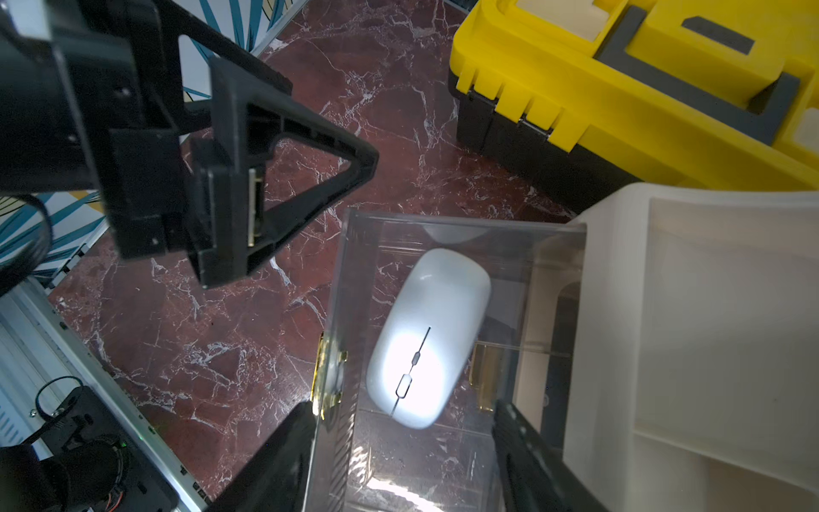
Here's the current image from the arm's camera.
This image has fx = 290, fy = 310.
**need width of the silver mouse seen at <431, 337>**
approx. 57 mm

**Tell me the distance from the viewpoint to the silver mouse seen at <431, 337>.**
approx. 182 mm

